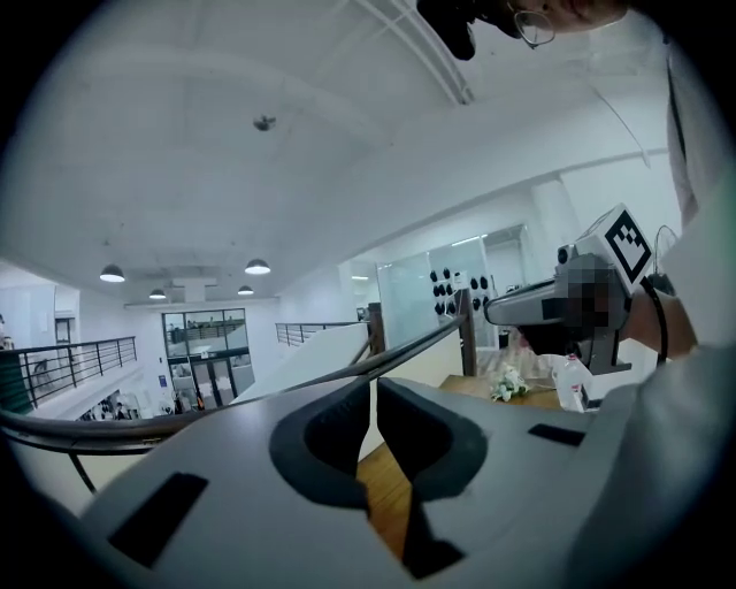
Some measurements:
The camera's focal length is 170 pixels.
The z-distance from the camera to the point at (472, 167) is 1.42 m.
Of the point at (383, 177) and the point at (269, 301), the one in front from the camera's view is the point at (383, 177).
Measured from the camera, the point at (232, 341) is 4.61 m away.
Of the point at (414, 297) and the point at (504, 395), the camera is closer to the point at (504, 395).
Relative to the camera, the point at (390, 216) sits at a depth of 2.18 m.
